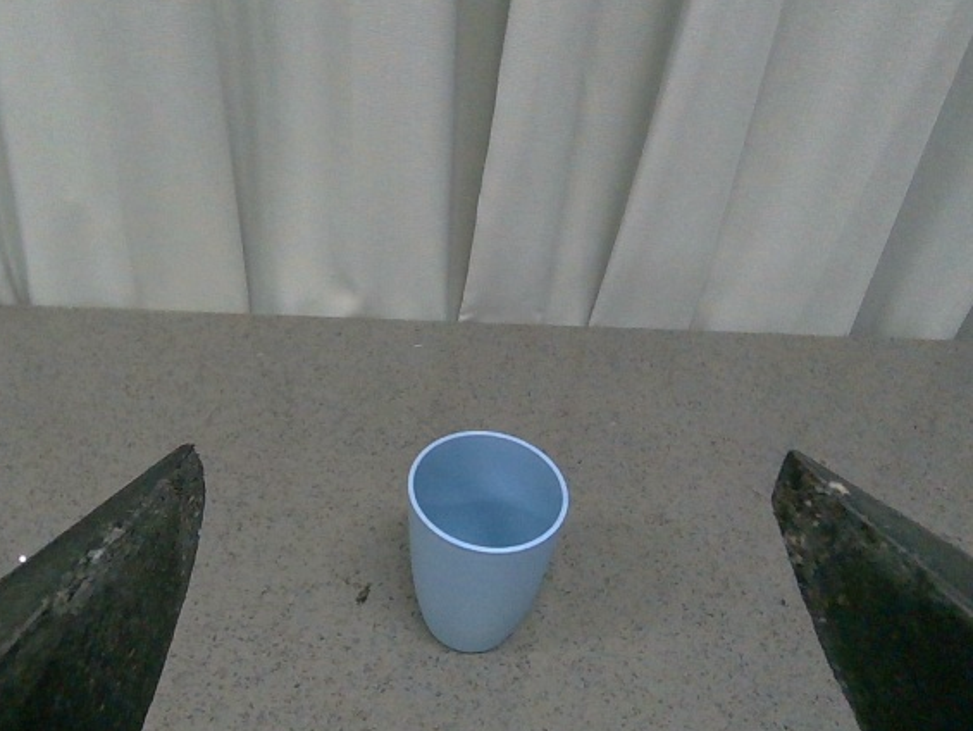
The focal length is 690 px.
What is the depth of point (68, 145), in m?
0.566
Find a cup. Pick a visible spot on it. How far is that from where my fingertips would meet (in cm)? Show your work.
Where the fingertips would meet: at (481, 489), depth ≈ 10.2 cm
Cup: at (488, 493), depth ≈ 38.6 cm
Ahead = object depth - fingertip depth = 38.6 - 10.2 = 28.4 cm
Right of the fingertips ≈ 2.9 cm
Down from the fingertips ≈ 6.2 cm
Distance = sqrt(ahead^2 + right^2 + down^2) = sqrt(28.4^2 + 2.9^2 + 6.2^2) = 29.2 cm
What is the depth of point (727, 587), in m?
0.421
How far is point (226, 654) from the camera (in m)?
0.363
